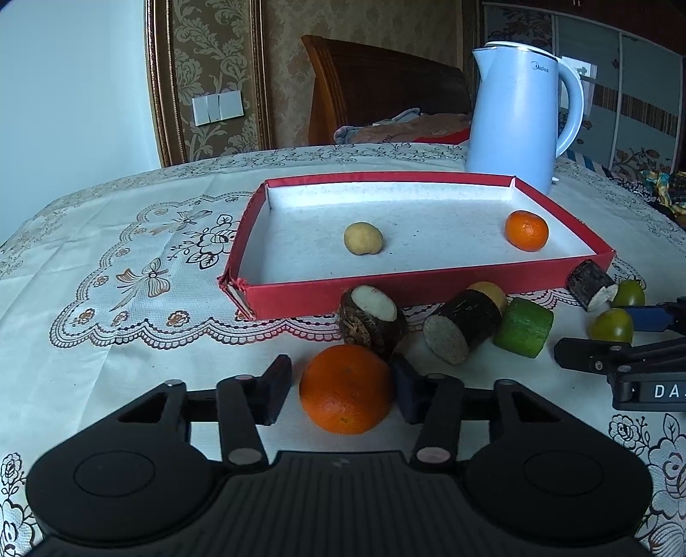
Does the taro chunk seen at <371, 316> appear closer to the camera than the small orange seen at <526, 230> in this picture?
Yes
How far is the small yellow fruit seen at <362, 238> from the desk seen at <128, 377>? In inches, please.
7.8
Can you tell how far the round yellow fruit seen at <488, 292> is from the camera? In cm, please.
18.2
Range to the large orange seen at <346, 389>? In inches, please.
4.8
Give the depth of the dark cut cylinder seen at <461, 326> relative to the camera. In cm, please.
15.8
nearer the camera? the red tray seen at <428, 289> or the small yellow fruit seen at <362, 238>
red tray
